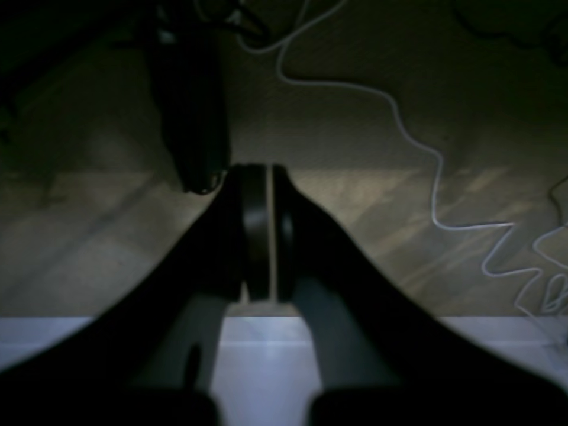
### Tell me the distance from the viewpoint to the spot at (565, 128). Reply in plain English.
It's about 26.6 inches away.

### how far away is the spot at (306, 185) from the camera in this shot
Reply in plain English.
That's 28.0 inches.

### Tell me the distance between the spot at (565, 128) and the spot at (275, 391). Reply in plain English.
The distance is about 39.2 inches.

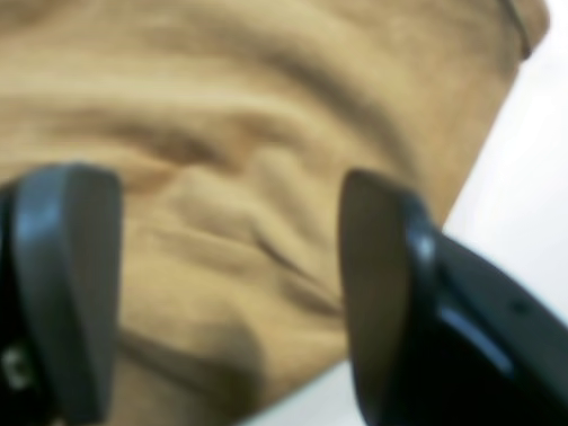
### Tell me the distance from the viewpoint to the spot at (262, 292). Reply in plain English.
It's about 6.3 inches away.

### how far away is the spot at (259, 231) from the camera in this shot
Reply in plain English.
That's 6.5 inches.

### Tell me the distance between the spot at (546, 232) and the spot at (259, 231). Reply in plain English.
The distance is about 3.1 inches.

